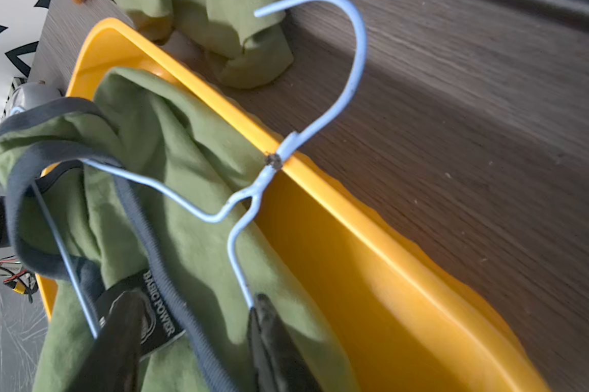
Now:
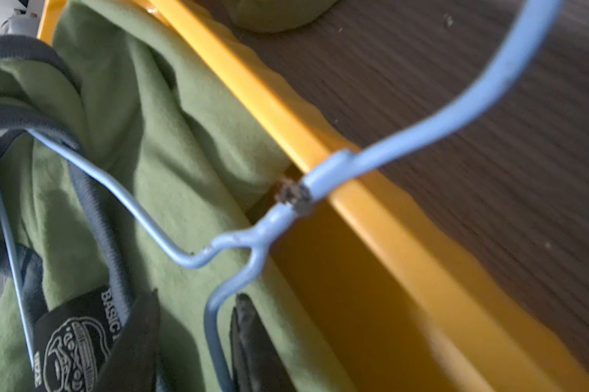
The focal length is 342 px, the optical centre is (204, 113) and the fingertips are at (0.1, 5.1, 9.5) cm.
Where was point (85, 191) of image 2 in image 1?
[130, 200]
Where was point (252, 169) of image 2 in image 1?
[243, 170]
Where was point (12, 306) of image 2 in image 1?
[69, 300]
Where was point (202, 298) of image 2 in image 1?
[223, 241]
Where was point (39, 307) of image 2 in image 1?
[97, 290]
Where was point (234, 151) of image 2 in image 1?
[231, 162]
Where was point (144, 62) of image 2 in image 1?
[164, 111]
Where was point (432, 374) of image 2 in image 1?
[364, 294]
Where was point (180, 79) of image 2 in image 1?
[192, 119]
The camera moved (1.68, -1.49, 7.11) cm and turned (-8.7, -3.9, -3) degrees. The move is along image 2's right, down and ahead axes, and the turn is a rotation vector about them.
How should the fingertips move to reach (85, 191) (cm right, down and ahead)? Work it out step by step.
In image 1: (130, 200)
Lens distortion: small
Corrected for the turn = (130, 200) rotated by (8.7, 3.9, 3) degrees = (153, 142)
Parallax in x = 153 − 85 = 68 px
Pixels from centre = 153 − 204 = -51 px
Depth = (focal length × move right − pixels from centre × move ahead) / parallax = (342 × 1.68 − (-51) × 7.11) / 68 = (574.56 − (-362.61)) / 68 = 937.17 / 68 = 13.8 cm
Right of the camera ≈ -4.8 cm
Down from the camera ≈ 2.9 cm
From the fingertips = (right, down, depth) − fingertips = (-4.8, 2.9, 13.8) − (0.1, 5.1, 9.5) = (-4.9, -2.2, 4.3) cm
If I closed now, would that point be between the fingertips? no
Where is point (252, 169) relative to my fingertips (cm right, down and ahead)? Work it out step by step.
In image 1: (243, 170)
Lens distortion: small
Corrected for the turn = (243, 170) rotated by (8.7, 3.9, 3) degrees = (264, 120)
Parallax in y = 120 − 169 = -49 px
Pixels from centre = 120 − 113 = 7 px
Depth = (focal length × move down − pixels from centre × move ahead) / parallax = (342 × (-1.49) − 7 × 7.11) / (-49) = (-509.58 − 49.77) / (-49) = -559.35 / (-49) = 11.4 cm
Right of the camera ≈ 1.6 cm
Down from the camera ≈ 1.7 cm
From the fingertips = (right, down, depth) − fingertips = (1.6, 1.7, 11.4) − (0.1, 5.1, 9.5) = (1.5, -3.4, 1.9) cm
If I closed now, would that point be between the fingertips? no
